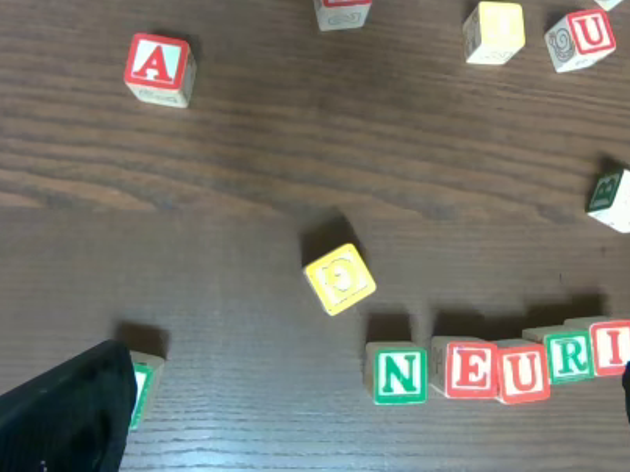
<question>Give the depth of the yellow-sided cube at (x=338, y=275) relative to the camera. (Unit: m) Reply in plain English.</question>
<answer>Roughly 0.278 m.</answer>
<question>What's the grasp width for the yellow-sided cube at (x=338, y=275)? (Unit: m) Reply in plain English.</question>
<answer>Just about 0.030 m.</answer>
